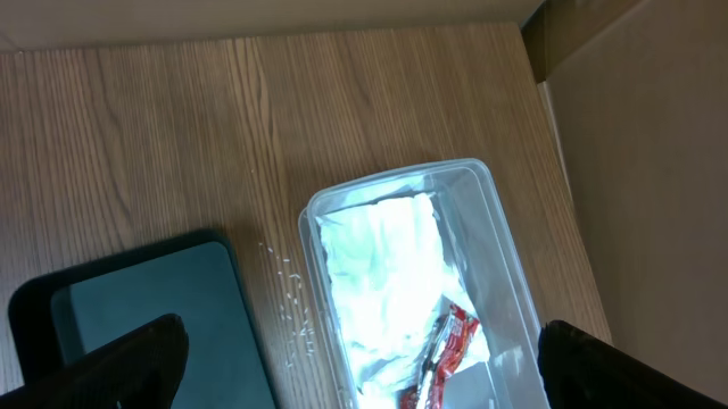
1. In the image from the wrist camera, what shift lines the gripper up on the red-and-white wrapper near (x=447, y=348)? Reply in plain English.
I'd say 8.8 cm to the right and 24.1 cm down.
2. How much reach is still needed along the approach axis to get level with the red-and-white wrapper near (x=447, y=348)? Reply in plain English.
Roughly 21.9 cm ahead of the tips.
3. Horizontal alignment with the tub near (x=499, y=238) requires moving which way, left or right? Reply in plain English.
Right, that's it.
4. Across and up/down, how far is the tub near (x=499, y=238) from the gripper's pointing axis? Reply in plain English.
To line the gripper up with the tub near (x=499, y=238) in its own frame, it should move 13.3 cm to the right and 11.7 cm down.
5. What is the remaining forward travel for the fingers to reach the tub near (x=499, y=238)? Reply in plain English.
About 24.4 cm, forward only.
